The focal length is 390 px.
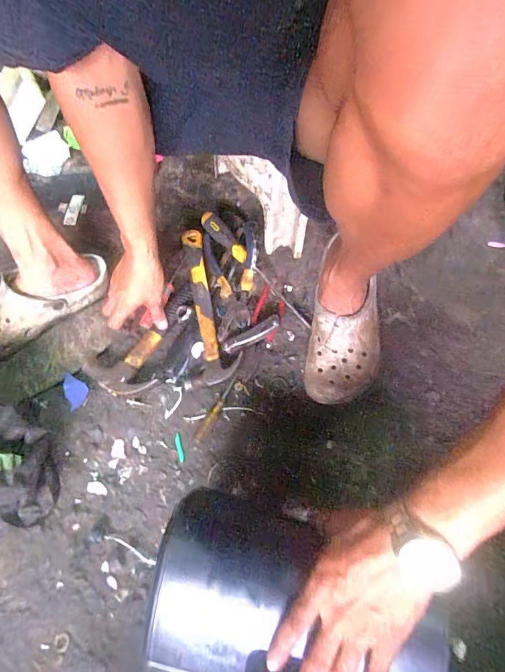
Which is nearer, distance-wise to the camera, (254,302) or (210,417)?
(210,417)

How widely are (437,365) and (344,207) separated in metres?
0.394

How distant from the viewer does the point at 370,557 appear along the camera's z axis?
1.032 ft

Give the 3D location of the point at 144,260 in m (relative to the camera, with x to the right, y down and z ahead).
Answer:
(-0.151, -0.106, 0.539)

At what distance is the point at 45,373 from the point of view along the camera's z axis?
63.1cm

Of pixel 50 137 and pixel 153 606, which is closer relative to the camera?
pixel 153 606

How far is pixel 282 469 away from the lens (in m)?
0.559

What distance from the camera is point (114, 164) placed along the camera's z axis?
0.439 meters

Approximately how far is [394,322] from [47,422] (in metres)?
0.578

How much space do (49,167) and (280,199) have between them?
56.4cm

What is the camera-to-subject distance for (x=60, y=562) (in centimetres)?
52.0

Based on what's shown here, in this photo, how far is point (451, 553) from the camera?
0.291 meters

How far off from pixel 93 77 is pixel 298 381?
18.21 inches

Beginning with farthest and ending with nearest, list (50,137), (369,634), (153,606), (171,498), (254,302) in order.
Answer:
1. (50,137)
2. (254,302)
3. (171,498)
4. (153,606)
5. (369,634)

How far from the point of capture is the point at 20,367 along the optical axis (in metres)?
0.634

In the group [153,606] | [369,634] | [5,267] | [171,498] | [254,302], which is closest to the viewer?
[369,634]

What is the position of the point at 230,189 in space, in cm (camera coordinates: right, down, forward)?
(-4.6, -30.1, 79.2)

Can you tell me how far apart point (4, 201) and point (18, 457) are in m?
0.349

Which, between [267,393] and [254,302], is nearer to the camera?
[267,393]

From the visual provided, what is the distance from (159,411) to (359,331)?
328mm

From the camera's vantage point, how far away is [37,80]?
0.828 meters

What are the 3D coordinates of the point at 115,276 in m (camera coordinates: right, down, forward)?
(-0.207, -0.090, 0.584)

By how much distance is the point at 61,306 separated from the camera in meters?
0.639
